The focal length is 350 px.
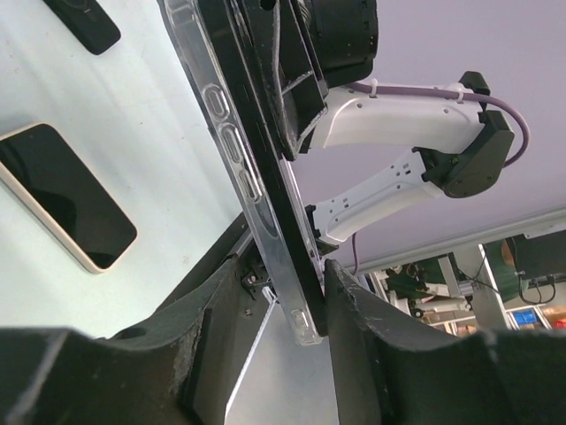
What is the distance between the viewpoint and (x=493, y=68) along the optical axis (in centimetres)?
70.5

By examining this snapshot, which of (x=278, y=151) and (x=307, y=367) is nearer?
(x=278, y=151)

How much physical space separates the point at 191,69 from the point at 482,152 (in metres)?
0.369

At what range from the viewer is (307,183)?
913 mm

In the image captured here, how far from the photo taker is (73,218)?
33.4cm

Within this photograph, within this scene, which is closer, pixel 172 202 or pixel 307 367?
pixel 172 202

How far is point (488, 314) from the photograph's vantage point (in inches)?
40.37

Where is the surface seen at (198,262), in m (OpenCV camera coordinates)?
(-0.127, 0.068, 0.502)

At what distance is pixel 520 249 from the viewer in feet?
3.188

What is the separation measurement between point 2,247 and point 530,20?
88.8 cm

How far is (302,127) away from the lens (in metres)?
0.193

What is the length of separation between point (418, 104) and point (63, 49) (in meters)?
0.409

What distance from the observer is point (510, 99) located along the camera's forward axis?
2.376 ft

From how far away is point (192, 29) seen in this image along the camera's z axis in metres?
0.105

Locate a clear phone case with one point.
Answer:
[232, 150]

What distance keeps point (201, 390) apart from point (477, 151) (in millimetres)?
395

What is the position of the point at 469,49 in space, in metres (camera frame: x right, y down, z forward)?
(0.374, -0.339, 0.698)

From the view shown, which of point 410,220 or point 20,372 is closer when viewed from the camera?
point 20,372
